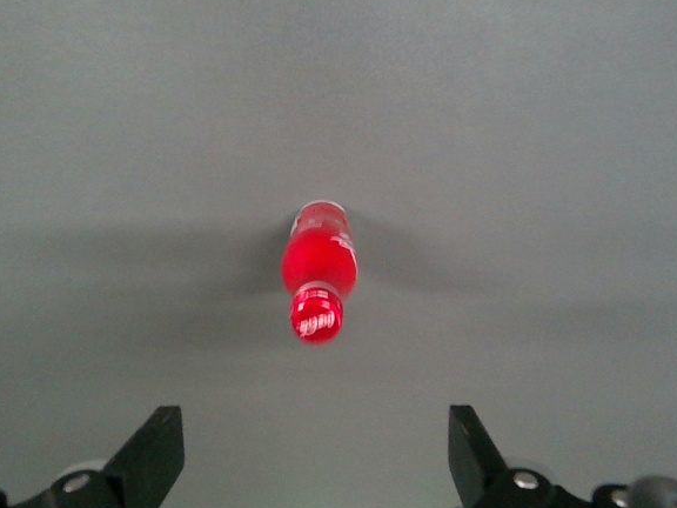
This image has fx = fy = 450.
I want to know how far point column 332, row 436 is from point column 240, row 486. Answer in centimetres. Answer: approximately 11.8 centimetres
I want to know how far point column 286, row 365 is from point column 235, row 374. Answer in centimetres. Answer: approximately 5.0 centimetres
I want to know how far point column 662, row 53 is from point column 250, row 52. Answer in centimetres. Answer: approximately 32.4 centimetres
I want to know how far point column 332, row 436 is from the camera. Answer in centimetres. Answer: approximately 46.5 centimetres
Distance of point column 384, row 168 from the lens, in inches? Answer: approximately 14.9 inches
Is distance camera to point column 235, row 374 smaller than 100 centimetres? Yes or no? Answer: yes
